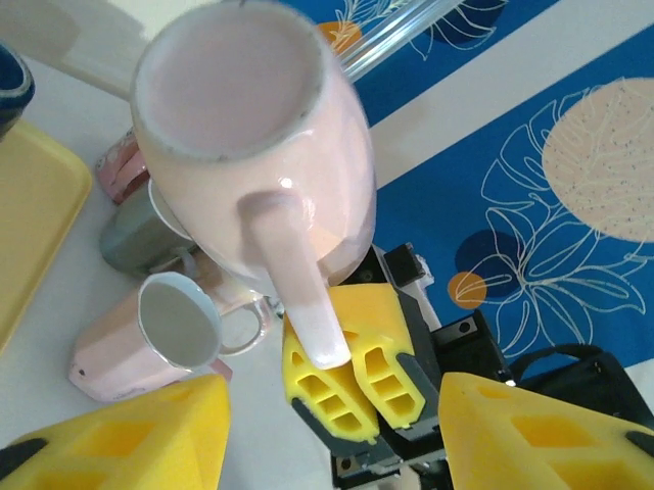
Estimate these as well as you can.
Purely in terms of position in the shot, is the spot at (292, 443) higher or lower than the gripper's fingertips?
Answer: lower
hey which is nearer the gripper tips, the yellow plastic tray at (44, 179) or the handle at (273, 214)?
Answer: the handle
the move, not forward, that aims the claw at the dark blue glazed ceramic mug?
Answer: 10.2 inches left, 2.0 inches up
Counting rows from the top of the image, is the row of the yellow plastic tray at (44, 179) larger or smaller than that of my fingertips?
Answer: smaller
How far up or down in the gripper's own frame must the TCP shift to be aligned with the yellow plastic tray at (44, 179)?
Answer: 1.7 inches down
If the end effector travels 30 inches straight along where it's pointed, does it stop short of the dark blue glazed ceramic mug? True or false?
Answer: false
